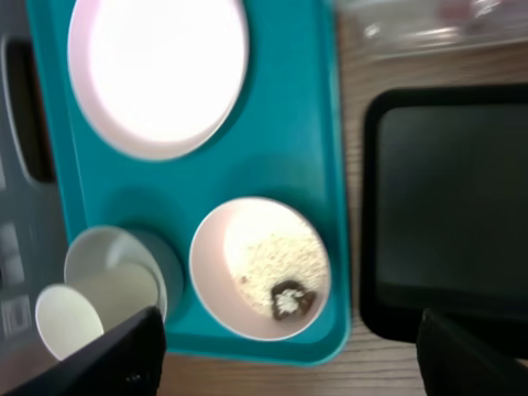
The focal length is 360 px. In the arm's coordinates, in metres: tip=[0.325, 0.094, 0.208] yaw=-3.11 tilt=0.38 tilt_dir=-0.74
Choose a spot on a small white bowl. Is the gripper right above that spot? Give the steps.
Small white bowl: at (250, 213)
Spot straight below the gripper: (361, 198)
Error right in the picture ~ -0.089 m
Error up in the picture ~ -0.014 m
Picture right, in the arm's axes = (cos(yaw), sin(yaw)) = (cos(-3.11), sin(-3.11)) = (-1.000, -0.032)
Picture up, in the arm's axes = (-sin(yaw), cos(yaw)) = (0.032, -1.000)
Move = error right * picture right + error up * picture up = -0.089 * (-1.000, -0.032) + (-0.014) * (0.032, -1.000) = (0.089, 0.017) m
Target = tip + move = (0.325, 0.094) + (0.089, 0.017) = (0.414, 0.111) m
Distance to move = sqrt(0.089**2 + 0.017**2) = 0.091 m
Lined up (within 0.02 m)? 0.091 >= 0.02, so no
